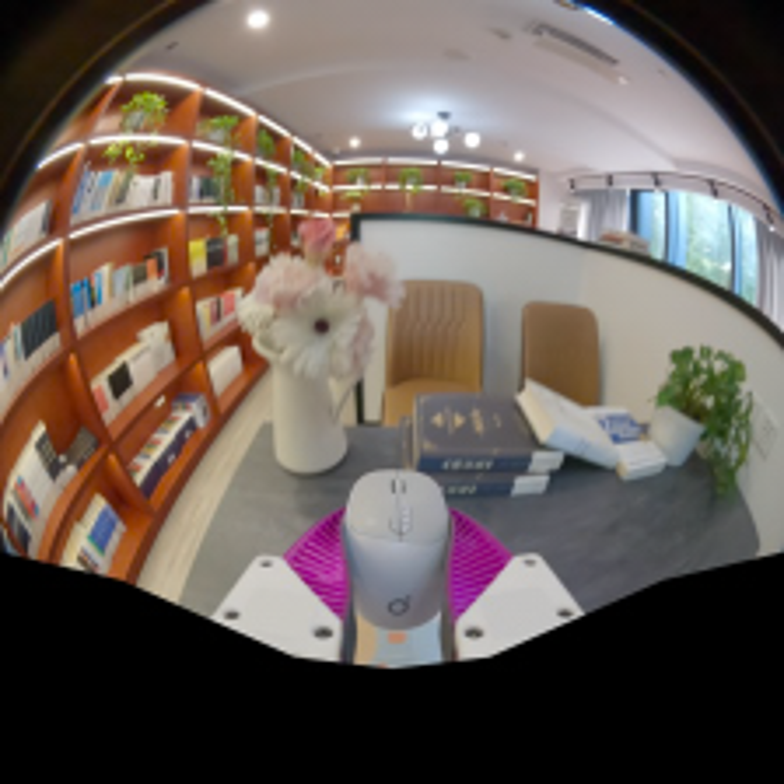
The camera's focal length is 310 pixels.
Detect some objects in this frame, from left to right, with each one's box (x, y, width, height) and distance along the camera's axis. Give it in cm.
- dark hardcover book: [206, 238, 18, 32], 160.9 cm
- white flower vase: [252, 340, 102, 136], 45.6 cm
- green potted plant: [346, 168, 25, 21], 365.6 cm
- tan leather chair: [382, 280, 101, 147], 127.5 cm
- dark hardcover book: [413, 392, 151, 80], 47.0 cm
- green potted plant: [462, 196, 24, 21], 377.5 cm
- green potted plant: [500, 178, 28, 22], 356.4 cm
- open white book: [518, 378, 147, 102], 46.6 cm
- tan leather chair: [522, 301, 76, 105], 102.6 cm

